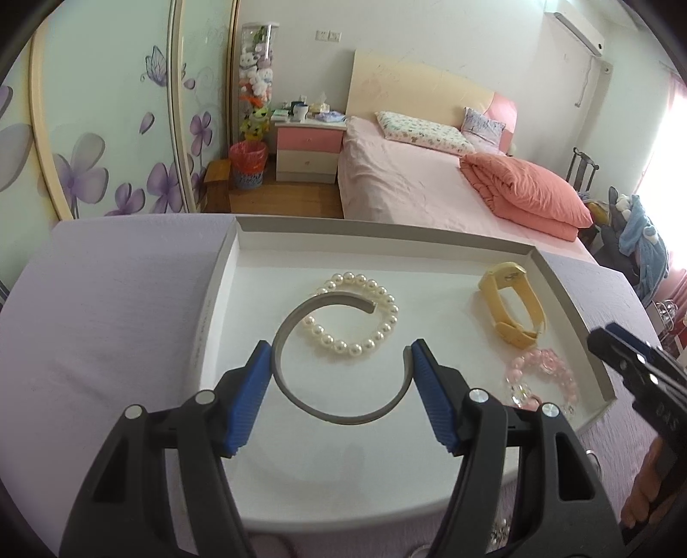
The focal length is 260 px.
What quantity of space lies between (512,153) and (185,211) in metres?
2.668

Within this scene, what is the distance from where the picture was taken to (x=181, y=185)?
1153 millimetres

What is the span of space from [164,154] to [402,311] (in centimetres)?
127.1

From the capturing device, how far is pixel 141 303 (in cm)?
16.7

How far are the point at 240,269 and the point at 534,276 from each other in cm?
31.3

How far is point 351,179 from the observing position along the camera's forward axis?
1282 millimetres

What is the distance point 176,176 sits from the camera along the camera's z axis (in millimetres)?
1078

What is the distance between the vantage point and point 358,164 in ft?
3.964

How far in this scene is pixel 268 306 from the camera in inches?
7.32

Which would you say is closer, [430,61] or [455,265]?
[455,265]

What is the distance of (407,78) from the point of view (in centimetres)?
148.2

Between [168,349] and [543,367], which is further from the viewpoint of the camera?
[543,367]

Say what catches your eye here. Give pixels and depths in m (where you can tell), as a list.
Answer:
- pearl bracelet (357,317)
- window (674,129)
- grey open bangle (339,364)
- tray (223,274): 0.173 m

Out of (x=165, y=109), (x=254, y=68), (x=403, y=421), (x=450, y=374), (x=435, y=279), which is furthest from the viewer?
(x=254, y=68)

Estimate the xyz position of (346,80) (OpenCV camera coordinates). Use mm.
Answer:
(28, -1459, 1521)

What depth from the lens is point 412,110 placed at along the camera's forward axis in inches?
65.51

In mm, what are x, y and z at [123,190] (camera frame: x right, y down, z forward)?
(-798, -327, 672)

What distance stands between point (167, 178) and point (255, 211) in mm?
600
